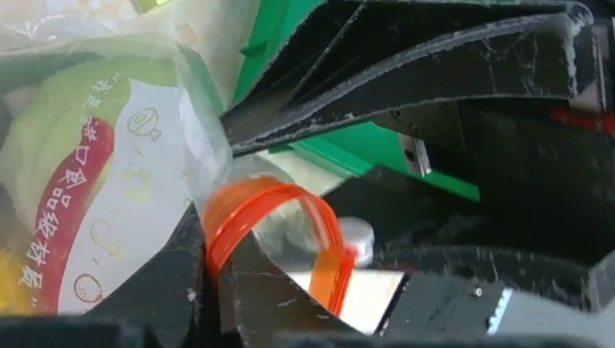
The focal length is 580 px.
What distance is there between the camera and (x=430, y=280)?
0.54 meters

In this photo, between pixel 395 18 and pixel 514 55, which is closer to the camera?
pixel 514 55

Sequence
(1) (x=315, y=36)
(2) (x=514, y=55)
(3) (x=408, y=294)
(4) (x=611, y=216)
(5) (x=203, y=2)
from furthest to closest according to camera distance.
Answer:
1. (3) (x=408, y=294)
2. (5) (x=203, y=2)
3. (1) (x=315, y=36)
4. (4) (x=611, y=216)
5. (2) (x=514, y=55)

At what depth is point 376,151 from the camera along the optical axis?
0.49 m

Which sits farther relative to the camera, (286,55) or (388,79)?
(286,55)

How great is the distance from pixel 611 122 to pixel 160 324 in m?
0.14

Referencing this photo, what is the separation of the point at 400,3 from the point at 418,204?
0.237 ft

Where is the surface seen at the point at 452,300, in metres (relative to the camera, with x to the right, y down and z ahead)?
(0.128, 0.114, 0.554)

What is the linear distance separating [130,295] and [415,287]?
1.516 ft

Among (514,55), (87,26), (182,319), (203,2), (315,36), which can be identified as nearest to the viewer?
(182,319)

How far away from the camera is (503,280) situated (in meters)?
0.20

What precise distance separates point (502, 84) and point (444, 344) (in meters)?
0.14

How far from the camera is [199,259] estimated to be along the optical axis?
0.10m

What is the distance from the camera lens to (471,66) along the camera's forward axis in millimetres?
163

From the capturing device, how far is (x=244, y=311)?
80mm

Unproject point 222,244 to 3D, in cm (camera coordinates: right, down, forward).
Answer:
(-1.7, 1.4, 11.1)

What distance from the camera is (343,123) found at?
185 mm

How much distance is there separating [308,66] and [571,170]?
88 mm

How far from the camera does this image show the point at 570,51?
0.15 metres

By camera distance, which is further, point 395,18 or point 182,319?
point 395,18

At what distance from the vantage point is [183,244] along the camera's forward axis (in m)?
0.11

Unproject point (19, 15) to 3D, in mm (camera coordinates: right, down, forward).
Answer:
(-168, -93, 312)

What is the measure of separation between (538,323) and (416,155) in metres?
0.47
